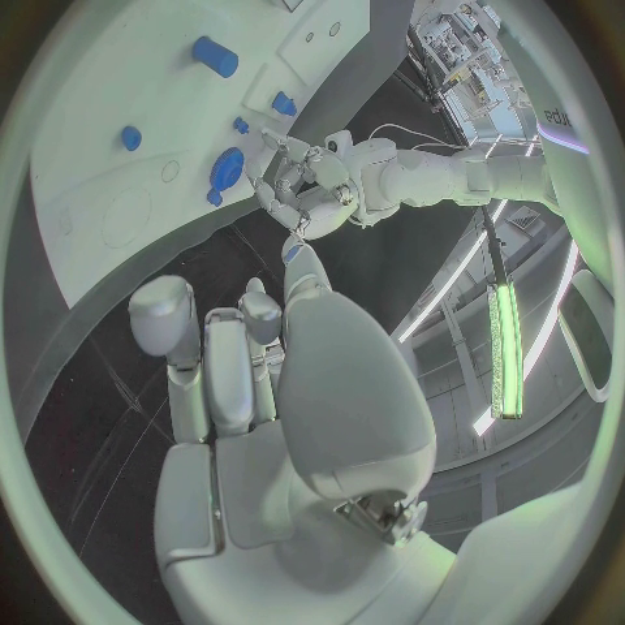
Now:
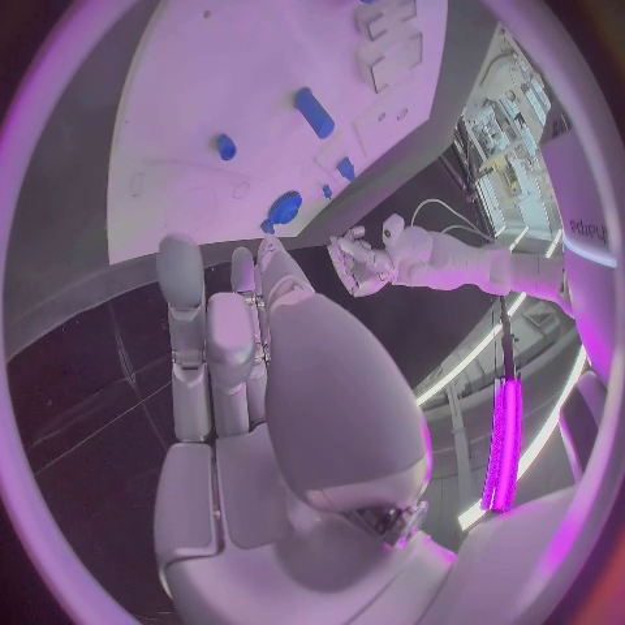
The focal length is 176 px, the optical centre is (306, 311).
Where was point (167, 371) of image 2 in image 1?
[164, 380]
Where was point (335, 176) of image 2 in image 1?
[274, 116]
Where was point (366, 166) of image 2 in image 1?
[309, 95]
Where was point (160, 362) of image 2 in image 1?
[158, 375]
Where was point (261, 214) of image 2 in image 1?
[202, 185]
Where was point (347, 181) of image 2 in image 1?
[290, 118]
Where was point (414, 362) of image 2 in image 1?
[404, 286]
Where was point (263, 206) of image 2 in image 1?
[202, 176]
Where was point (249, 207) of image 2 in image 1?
[186, 184]
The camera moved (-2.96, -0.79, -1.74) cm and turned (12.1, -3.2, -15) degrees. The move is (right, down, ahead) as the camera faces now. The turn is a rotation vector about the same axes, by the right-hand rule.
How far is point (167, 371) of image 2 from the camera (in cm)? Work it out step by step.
Match in image 1: (164, 380)
Lens distortion: too large to triangulate
Depth ≈ 55.9 cm
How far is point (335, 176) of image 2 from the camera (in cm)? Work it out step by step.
Match in image 1: (274, 116)
Lens distortion: too large to triangulate
Depth ≈ 28.4 cm
